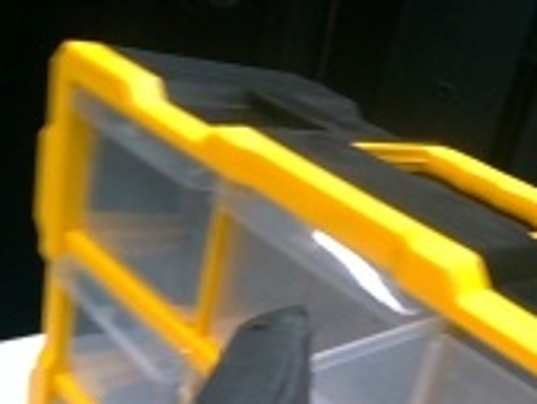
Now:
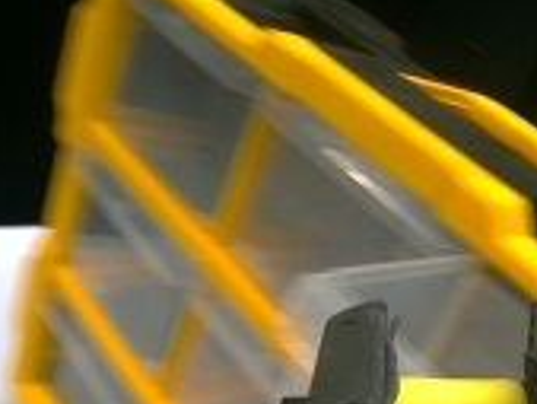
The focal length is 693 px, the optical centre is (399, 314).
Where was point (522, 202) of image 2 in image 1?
[473, 257]
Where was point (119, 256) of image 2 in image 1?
[111, 358]
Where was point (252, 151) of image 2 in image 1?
[218, 241]
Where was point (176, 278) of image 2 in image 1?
[165, 374]
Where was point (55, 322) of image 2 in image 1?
out of view
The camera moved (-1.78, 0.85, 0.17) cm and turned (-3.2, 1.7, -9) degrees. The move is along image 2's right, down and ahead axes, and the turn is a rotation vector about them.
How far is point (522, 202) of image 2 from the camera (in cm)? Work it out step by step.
In image 1: (473, 257)
Lens distortion: small
Without the rotation = (473, 257) rotated by (3.2, -1.7, 9) degrees = (464, 229)
Shift in x = 464 − 522 = -58 px
Pixels from centre = 464 − 399 = 65 px
Depth = (focal length × move right − pixels from centre × move ahead) / shift = (693 × (-1.78) − 65 × 0.17) / (-58) = (-1233.54 − 11.05) / (-58) = -1244.59 / (-58) = 21.5 cm
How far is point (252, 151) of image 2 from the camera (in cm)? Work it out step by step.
In image 1: (218, 241)
Lens distortion: small
Without the rotation = (218, 241) rotated by (3.2, -1.7, 9) degrees = (211, 171)
Shift in x = 211 − 252 = -41 px
Pixels from centre = 211 − 399 = -188 px
Depth = (focal length × move right − pixels from centre × move ahead) / shift = (693 × (-1.78) − (-188) × 0.17) / (-41) = (-1233.54 − (-31.96)) / (-41) = -1201.58 / (-41) = 29.3 cm
